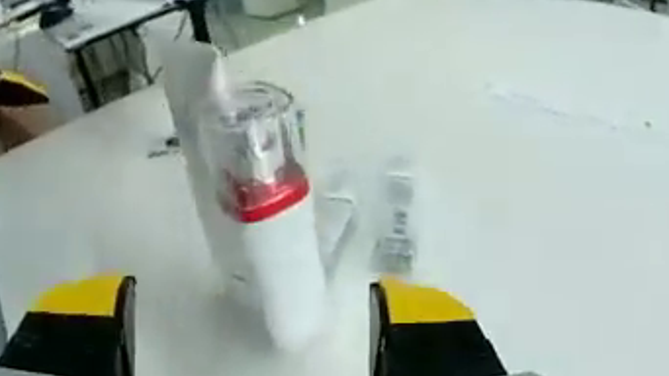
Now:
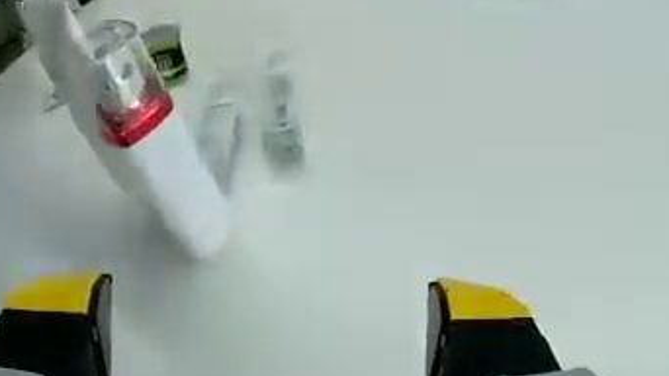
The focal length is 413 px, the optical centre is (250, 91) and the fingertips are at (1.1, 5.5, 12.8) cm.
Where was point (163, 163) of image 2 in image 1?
[275, 245]
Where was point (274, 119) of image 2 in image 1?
[391, 224]
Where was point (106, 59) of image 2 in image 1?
[250, 125]
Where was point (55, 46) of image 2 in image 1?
[193, 95]
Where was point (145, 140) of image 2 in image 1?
[269, 220]
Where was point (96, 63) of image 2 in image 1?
[237, 126]
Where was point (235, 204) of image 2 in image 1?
[333, 301]
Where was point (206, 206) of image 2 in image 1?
[305, 298]
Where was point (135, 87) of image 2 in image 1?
[274, 162]
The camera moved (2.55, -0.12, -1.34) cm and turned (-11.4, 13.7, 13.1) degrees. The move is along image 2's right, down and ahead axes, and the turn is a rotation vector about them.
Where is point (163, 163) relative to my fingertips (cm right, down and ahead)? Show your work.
Match in image 1: (275, 245)
Lens distortion: too large to triangulate
Depth ≈ 20.6 cm
Right of the camera ≈ -4.5 cm
Down from the camera ≈ 3.7 cm
From the fingertips = (right, down, depth) − fingertips = (-4.5, 3.7, 20.6) − (1.1, 5.5, 12.8) = (-5.6, -1.8, 7.8) cm
Between the fingers? no
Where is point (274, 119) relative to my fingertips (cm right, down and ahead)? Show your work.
Match in image 1: (391, 224)
Lens distortion: too large to triangulate
Depth ≈ 31.3 cm
Right of the camera = (x − centre x) × depth / focal length = (274 − 250) × 31.3 / 413 = 1.8 cm
Down from the camera = (y − centre y) × depth / focal length = (119 − 91) × 31.3 / 413 = 2.1 cm
From the fingertips = (right, down, depth) − fingertips = (1.8, 2.1, 31.3) − (1.1, 5.5, 12.8) = (0.7, -3.4, 18.5) cm
Between the fingers? no
